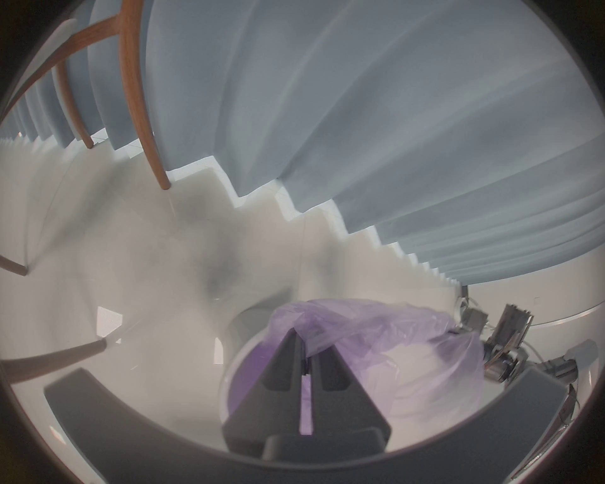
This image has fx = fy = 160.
Query: What depth does the camera see the spot at 161,299 at (cm)? Format: JSON
Result: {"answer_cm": 28.0}
Query: is the spot at 254,197 more distant from the lens than the spot at 180,301
Format: JSON
Result: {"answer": true}
Query: Need depth of the spot at 315,268 from the camera. [cm] Format: JSON
Result: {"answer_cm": 50.2}
Query: In this photo, does the spot at 319,253 lie less than 41 cm from the point the shot was taken from? Format: JSON
Result: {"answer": false}
Query: i need the depth for the spot at 250,249
[cm] Format: JSON
Result: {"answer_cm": 41.4}
